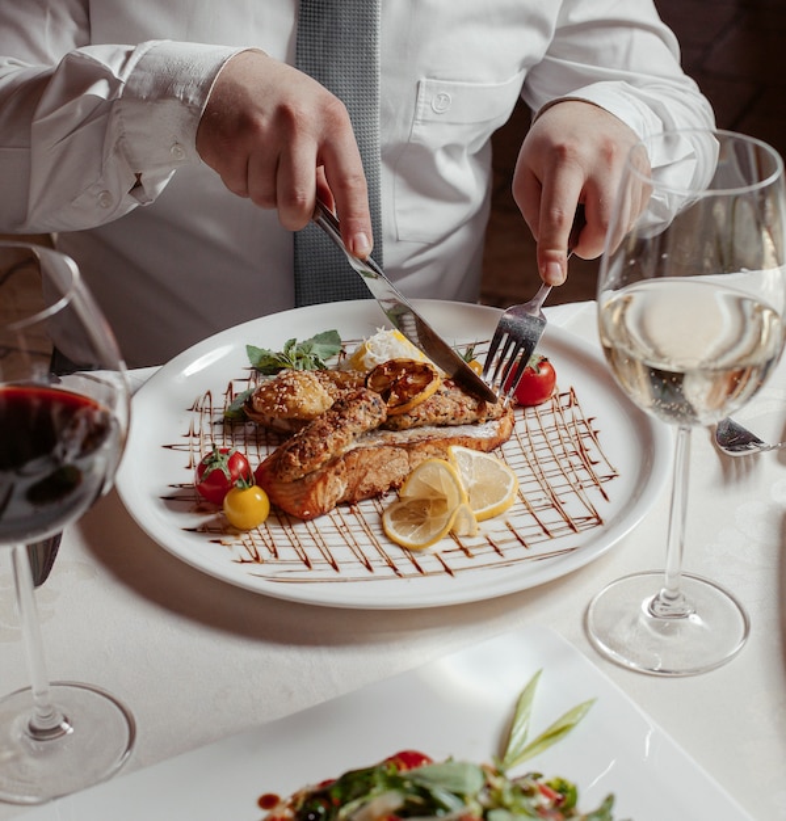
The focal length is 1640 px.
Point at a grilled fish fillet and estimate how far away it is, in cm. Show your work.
Pixel: (361, 457)
Edge pixels: (259, 480), (511, 420)
Size in pixels = sqrt((511 - 259)**2 + (480 - 420)**2) = 259 px
True size ~ 14.6 cm
Distance = focal length * true size / size in pixels = 1640 * 14.6 / 259 = 92.4 cm
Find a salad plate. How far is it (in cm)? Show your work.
Pixel: (433, 727)
Edge pixels: (24, 816), (669, 737)
Size in pixels = sqrt((669 - 24)**2 + (816 - 737)**2) = 650 px
True size ~ 28.4 cm
Distance = focal length * true size / size in pixels = 1640 * 28.4 / 650 = 71.7 cm
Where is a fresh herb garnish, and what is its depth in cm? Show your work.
Pixel: (524, 727)
Edge pixels: (497, 763), (593, 699)
Size in pixels = sqrt((593 - 497)**2 + (763 - 699)**2) = 115 px
True size ~ 5.0 cm
Distance = focal length * true size / size in pixels = 1640 * 5.0 / 115 = 71.3 cm
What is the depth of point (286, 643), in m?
0.800
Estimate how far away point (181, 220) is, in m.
1.208
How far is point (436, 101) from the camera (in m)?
1.199
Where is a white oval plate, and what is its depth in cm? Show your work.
Pixel: (349, 544)
Edge pixels: (121, 470), (664, 478)
Size in pixels = sqrt((664 - 121)**2 + (478 - 470)**2) = 543 px
True size ~ 29.8 cm
Distance = focal length * true size / size in pixels = 1640 * 29.8 / 543 = 90.0 cm
